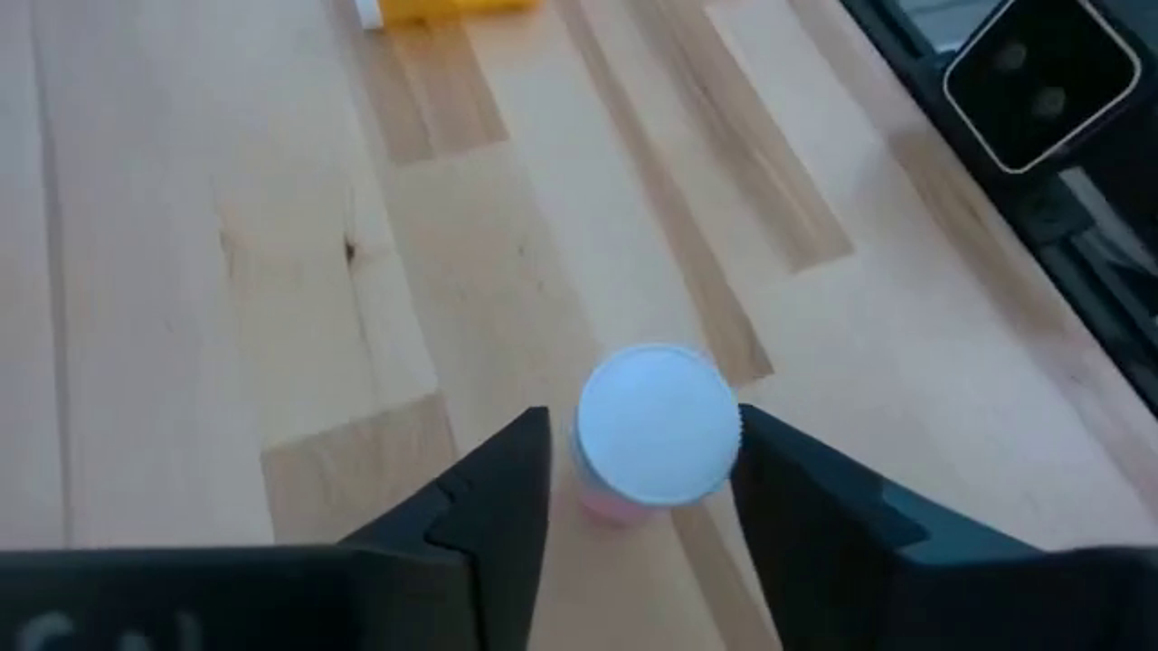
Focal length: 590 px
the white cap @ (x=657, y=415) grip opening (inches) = 1
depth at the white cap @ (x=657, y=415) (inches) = 4
